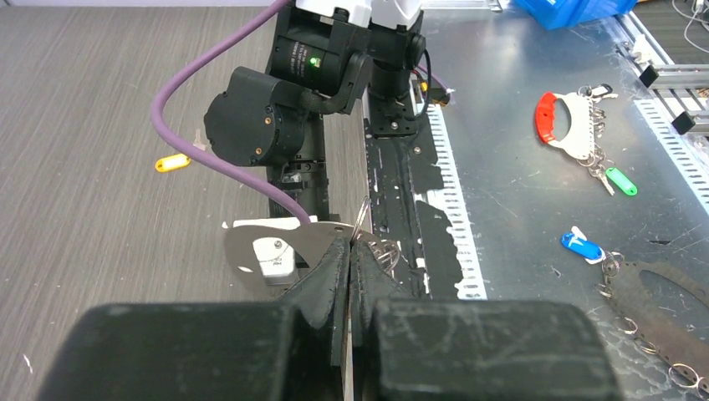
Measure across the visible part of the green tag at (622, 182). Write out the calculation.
Actual size ~ 4.8 cm
Edges: (608, 169), (635, 193)
Size in the image = sqrt((635 - 608)**2 + (193 - 169)**2) = 36 px
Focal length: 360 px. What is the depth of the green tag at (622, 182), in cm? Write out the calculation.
Depth = focal length * actual size / size in the image = 360 * 4.8 / 36 = 48.0 cm
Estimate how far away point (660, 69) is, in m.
0.616
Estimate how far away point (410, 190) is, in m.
0.502
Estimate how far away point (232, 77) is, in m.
0.250
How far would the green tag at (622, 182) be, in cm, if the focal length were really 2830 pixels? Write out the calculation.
Depth = focal length * actual size / size in the image = 2830 * 4.8 / 36 = 377.3 cm
